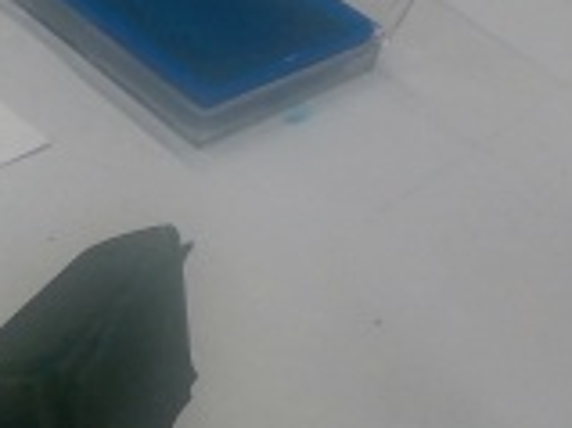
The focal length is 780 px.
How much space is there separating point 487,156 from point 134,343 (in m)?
0.207

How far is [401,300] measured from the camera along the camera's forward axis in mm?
210

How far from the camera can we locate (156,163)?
0.231 meters

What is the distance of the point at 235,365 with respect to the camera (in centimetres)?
18.5

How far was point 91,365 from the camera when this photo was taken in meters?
0.071

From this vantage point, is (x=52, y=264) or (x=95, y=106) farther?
(x=95, y=106)

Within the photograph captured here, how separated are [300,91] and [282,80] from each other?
0.52 inches

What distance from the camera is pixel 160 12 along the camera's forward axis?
0.857 ft

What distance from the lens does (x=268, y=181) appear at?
0.235 metres

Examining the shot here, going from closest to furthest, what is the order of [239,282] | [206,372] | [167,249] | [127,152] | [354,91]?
[167,249]
[206,372]
[239,282]
[127,152]
[354,91]

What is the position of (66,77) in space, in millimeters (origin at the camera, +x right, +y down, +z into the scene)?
(-65, -41, 251)

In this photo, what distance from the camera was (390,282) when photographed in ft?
0.702

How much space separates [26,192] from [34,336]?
0.487ft

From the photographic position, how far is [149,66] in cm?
24.1

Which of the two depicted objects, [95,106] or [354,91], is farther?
[354,91]

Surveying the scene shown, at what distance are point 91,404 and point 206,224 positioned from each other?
14.6cm

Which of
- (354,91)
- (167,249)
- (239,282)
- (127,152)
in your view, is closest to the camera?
(167,249)

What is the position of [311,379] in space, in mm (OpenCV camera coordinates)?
(6, 40, 186)

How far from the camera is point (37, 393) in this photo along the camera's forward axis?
0.066 meters

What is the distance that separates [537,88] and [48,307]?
0.267 meters

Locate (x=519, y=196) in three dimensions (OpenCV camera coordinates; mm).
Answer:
(78, -6, 254)

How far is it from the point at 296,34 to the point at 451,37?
0.084 metres

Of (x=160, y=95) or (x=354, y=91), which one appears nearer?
(x=160, y=95)
